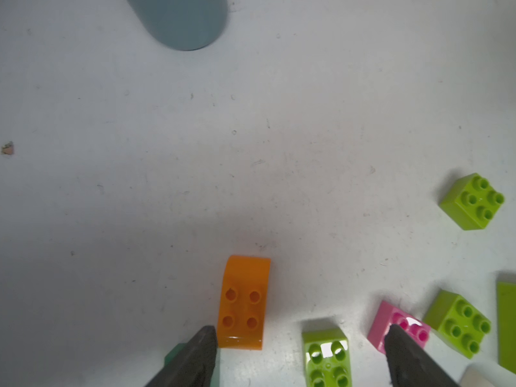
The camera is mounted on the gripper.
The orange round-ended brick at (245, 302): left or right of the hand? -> left
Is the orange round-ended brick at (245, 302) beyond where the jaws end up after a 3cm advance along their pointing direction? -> yep
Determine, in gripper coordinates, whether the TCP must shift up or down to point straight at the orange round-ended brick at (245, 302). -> down
